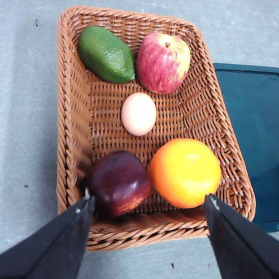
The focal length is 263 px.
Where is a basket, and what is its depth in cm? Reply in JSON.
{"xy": [75, 145], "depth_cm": 26.8}
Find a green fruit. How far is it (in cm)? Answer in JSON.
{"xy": [105, 53], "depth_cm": 32.3}
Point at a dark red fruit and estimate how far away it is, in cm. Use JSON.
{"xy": [117, 182], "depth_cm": 24.3}
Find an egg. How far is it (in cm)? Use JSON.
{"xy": [138, 113], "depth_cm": 31.0}
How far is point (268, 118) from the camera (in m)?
0.421
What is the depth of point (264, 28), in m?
0.538
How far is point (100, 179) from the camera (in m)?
0.245
